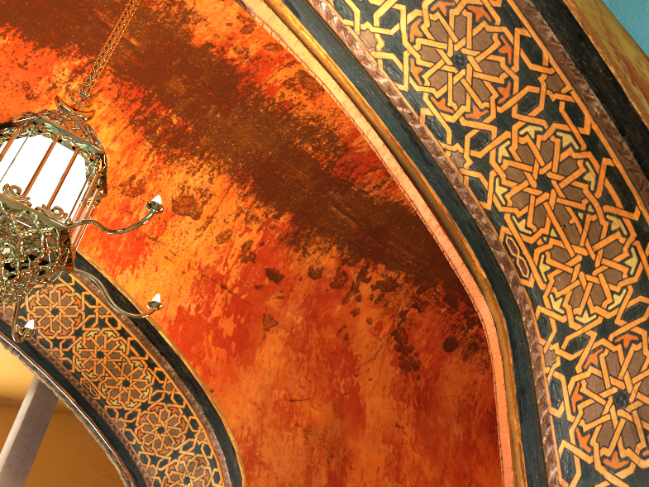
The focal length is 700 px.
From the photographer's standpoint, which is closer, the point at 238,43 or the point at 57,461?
the point at 238,43

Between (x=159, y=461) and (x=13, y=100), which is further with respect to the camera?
(x=159, y=461)

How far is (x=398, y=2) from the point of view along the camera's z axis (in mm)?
3273

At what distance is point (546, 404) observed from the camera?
9.39 ft

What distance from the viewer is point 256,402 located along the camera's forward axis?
16.2ft

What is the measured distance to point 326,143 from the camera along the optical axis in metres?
5.27

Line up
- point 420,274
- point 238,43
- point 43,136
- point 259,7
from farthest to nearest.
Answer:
point 420,274, point 238,43, point 259,7, point 43,136

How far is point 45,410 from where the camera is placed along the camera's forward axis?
739 cm

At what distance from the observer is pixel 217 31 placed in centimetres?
471

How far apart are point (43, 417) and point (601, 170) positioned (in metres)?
6.05

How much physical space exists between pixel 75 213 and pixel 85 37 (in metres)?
2.00

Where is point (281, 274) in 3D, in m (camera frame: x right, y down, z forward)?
(-0.30, 0.23, 5.50)

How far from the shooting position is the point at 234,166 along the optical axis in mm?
5274

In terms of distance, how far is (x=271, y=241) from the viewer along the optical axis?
5468 mm

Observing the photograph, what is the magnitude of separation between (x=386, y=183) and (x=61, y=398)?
8.98ft

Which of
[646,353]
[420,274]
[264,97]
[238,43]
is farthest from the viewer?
[420,274]

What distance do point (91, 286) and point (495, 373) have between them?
2.79 metres

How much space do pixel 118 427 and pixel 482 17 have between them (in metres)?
3.80

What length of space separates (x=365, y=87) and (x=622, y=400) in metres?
1.94

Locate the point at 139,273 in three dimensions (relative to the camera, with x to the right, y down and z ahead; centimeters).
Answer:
(-114, 20, 493)

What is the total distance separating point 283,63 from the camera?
15.6ft

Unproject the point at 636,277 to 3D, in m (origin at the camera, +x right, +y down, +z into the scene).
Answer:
(1.31, 0.14, 2.79)
